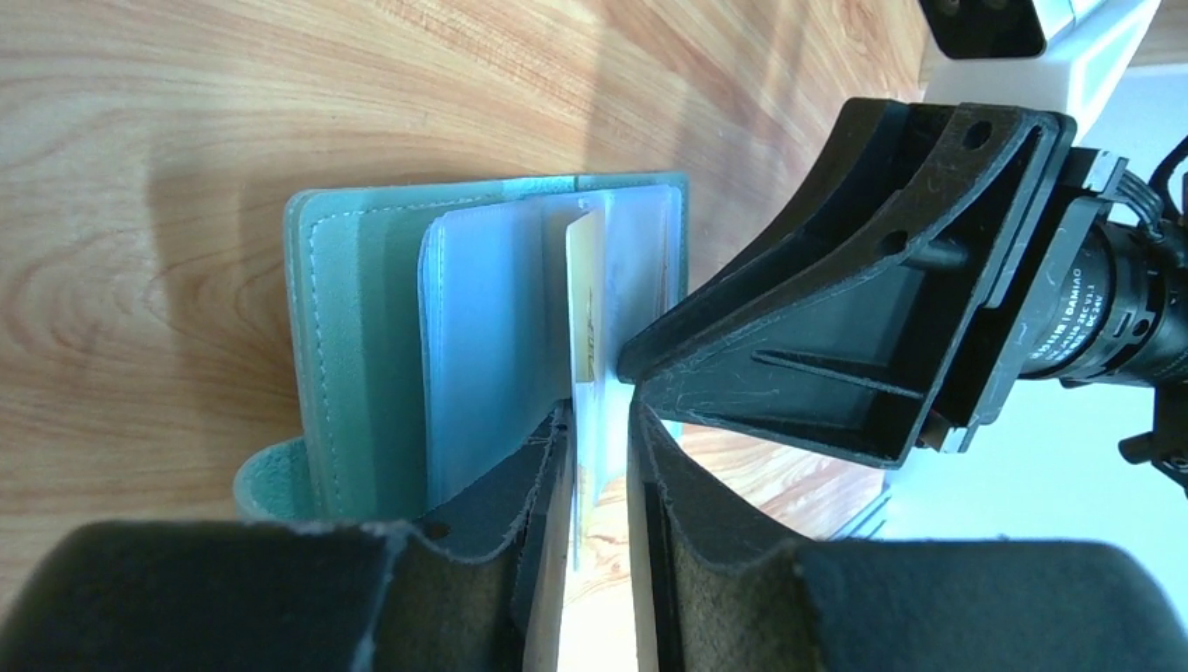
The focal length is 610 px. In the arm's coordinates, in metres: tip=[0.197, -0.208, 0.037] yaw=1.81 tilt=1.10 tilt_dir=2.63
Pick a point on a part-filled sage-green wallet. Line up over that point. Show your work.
Part-filled sage-green wallet: at (343, 475)
Spot straight below the gripper: (504, 390)
Offset right in the image ≈ -0.062 m
Offset up in the image ≈ 0.002 m
Image right, in the arm's axes = (cos(yaw), sin(yaw)) = (cos(1.81), sin(1.81)) = (-0.237, 0.972)
Image up, in the arm's axes = (-sin(yaw), cos(yaw)) = (-0.972, -0.237)
Move = offset right * image right + offset up * image up = -0.062 * (-0.237, 0.972) + 0.002 * (-0.972, -0.237) = (0.013, -0.061) m
New position = tip + move = (0.197, -0.208) + (0.013, -0.061) = (0.210, -0.269) m
Length of the move = sqrt(0.013^2 + (-0.061)^2) = 0.062 m
Lined up already (within 0.02 m)? 0.062 >= 0.02, so no
